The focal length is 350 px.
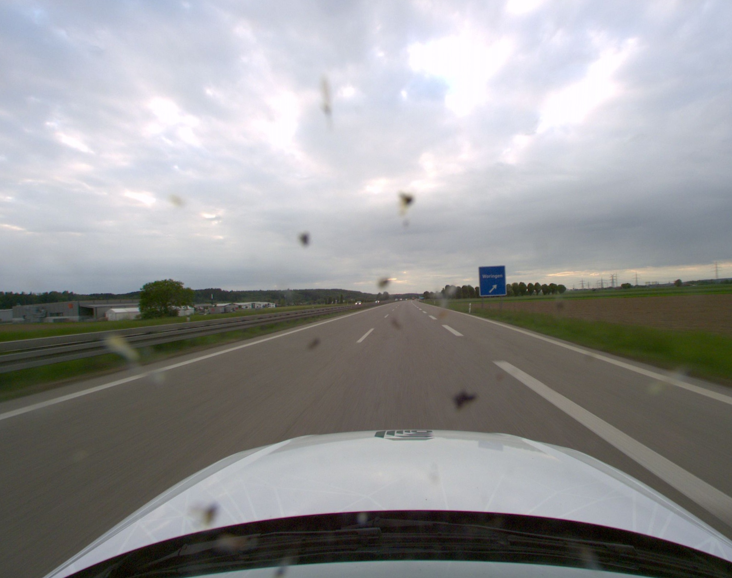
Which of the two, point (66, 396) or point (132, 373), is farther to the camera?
point (132, 373)

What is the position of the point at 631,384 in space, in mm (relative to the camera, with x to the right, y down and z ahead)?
(4570, 1622, 5598)

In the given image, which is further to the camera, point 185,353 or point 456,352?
point 185,353

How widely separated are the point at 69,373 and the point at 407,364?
743 centimetres

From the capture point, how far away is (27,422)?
202 inches

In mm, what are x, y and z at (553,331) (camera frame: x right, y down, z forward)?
(7702, 1696, 13681)

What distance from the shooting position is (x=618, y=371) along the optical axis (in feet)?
21.7

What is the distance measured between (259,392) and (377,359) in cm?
355

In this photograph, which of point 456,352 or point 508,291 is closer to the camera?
point 456,352

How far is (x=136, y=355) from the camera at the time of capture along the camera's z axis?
33.5 ft

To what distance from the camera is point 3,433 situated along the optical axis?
464 centimetres

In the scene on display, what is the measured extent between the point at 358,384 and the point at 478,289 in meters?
31.9

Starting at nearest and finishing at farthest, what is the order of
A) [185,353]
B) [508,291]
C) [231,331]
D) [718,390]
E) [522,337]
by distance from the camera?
1. [718,390]
2. [185,353]
3. [522,337]
4. [231,331]
5. [508,291]

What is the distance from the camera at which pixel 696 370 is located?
631cm

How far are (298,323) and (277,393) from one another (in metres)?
17.9

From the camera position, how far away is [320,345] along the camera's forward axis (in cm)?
1232

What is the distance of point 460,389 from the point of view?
5.65m

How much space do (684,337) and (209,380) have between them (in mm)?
10900

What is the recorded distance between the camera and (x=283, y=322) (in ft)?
72.6

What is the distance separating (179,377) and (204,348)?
191 inches

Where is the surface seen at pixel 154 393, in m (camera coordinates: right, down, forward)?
(-3.59, 1.78, 6.40)

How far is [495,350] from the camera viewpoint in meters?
9.74

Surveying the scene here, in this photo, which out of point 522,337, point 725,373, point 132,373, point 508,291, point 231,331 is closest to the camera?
point 725,373
